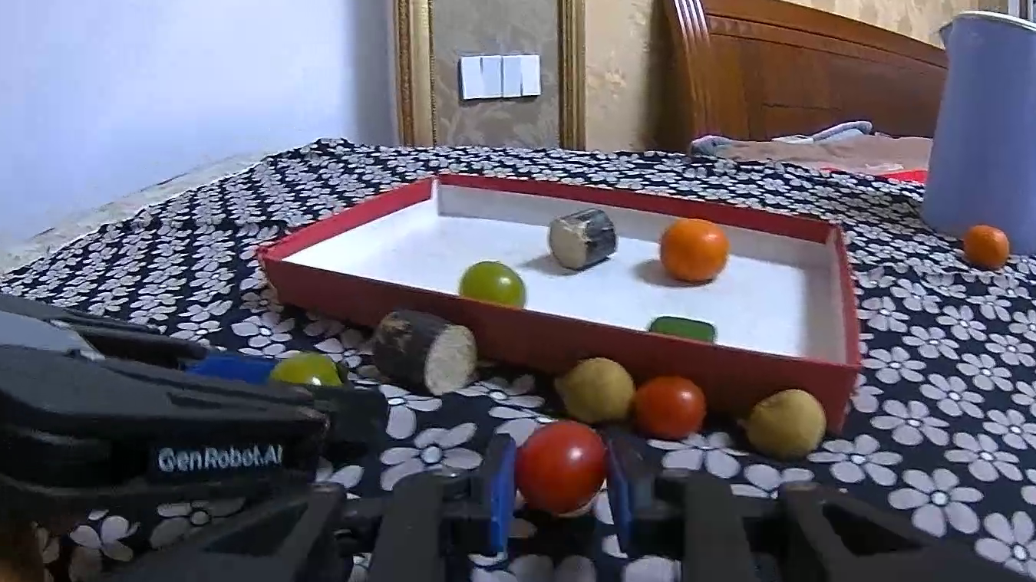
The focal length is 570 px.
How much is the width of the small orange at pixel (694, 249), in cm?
Roughly 4.1cm.
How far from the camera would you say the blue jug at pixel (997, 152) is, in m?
Roughly 0.412m.
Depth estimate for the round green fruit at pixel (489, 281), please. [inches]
Roughly 11.1in.
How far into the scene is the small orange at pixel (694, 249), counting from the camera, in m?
Roughly 0.331m.
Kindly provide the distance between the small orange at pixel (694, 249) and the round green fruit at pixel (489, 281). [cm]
Roughly 12.6cm.
